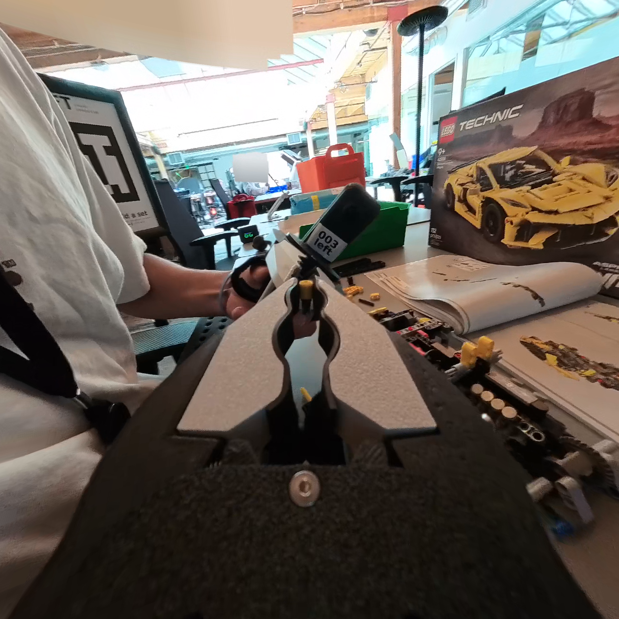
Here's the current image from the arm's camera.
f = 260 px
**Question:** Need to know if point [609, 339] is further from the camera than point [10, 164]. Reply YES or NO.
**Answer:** YES

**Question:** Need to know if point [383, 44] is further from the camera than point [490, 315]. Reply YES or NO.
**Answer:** YES

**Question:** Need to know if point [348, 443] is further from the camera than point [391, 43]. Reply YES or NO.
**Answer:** NO

